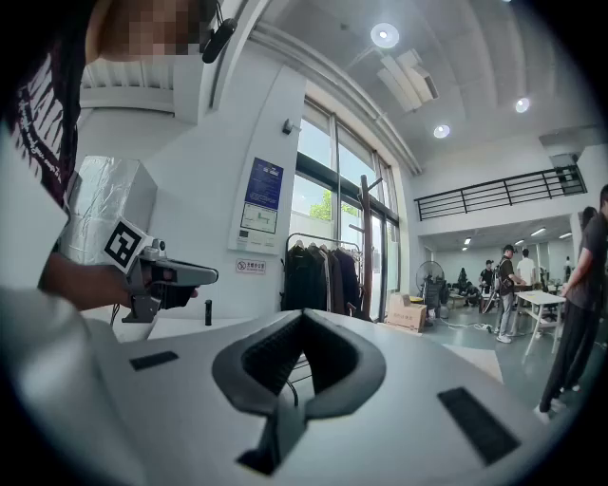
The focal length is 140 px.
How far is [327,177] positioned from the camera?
203.5 centimetres

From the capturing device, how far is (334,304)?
1149 mm

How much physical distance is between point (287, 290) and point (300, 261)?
272mm

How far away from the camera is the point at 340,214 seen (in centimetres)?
217.4

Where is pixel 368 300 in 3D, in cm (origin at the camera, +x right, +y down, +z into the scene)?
(27.9, 25.8, 57.1)

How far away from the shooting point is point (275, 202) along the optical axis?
1.24 m

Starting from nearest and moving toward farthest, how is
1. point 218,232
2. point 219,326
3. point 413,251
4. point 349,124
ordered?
point 219,326, point 218,232, point 349,124, point 413,251

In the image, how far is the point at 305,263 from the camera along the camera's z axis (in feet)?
3.83

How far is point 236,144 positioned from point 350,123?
10.256 feet

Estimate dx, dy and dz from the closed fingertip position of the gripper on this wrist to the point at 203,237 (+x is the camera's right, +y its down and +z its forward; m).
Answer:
(-0.722, -0.080, 0.811)

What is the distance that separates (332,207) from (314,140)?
49.25 inches

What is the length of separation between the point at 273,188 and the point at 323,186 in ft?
3.70

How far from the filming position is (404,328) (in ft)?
7.42

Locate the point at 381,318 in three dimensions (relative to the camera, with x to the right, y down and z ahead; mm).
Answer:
(1698, 1698, 2717)

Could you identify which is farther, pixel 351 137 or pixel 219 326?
pixel 351 137

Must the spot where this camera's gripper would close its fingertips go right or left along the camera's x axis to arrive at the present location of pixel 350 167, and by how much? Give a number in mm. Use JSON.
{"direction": "right", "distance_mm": 966}

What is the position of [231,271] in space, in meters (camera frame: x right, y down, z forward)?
(-0.554, 0.224, 1.009)

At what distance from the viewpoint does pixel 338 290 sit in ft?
3.99

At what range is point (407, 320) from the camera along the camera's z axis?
227.4 cm

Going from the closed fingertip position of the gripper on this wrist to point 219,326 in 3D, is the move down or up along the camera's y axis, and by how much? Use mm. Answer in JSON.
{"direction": "down", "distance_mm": 529}

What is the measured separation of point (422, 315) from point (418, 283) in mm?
1437

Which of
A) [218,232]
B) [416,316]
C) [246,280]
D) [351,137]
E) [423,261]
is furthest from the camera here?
[423,261]

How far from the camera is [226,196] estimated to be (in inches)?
40.33

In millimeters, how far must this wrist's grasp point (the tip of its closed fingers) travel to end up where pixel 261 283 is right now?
1113

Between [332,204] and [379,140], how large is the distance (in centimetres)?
279.8

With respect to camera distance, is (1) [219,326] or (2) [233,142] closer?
(1) [219,326]

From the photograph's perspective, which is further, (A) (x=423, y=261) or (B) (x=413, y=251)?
(A) (x=423, y=261)
